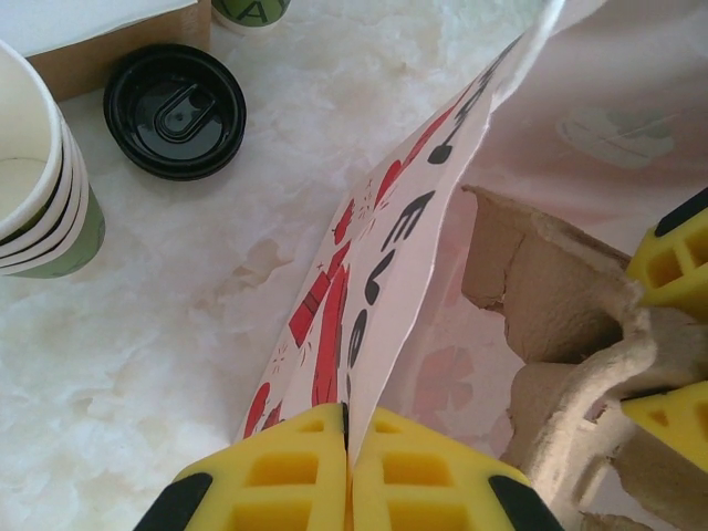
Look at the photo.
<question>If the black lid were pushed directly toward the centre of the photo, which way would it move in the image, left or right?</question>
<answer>right</answer>
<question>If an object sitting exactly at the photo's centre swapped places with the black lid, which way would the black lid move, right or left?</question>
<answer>right</answer>
